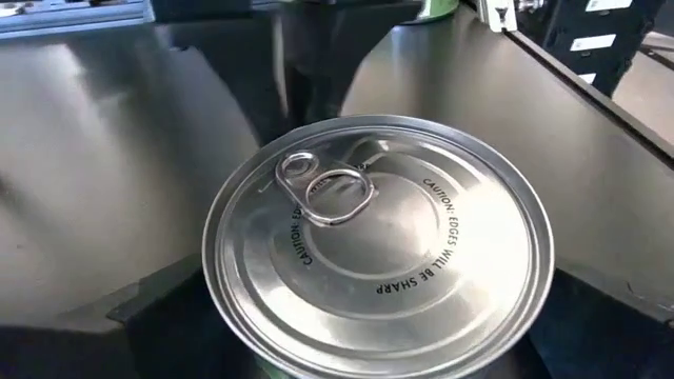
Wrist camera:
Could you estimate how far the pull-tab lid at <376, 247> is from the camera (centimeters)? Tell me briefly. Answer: Estimated at 8.0 cm.
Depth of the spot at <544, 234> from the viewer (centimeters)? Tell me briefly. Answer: 7.5 cm from the camera.
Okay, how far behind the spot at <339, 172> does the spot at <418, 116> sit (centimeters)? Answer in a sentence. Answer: My estimate is 10.3 cm.
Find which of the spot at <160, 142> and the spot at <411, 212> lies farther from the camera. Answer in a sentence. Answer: The more distant is the spot at <160, 142>.
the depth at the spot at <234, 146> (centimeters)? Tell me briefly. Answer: Depth: 18.5 cm.
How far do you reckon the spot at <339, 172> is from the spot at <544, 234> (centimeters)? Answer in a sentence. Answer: I'd say 5.0 cm.
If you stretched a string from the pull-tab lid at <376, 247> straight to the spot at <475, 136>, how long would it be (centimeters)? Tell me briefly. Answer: roughly 12.1 cm
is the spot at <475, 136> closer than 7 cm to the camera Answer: no
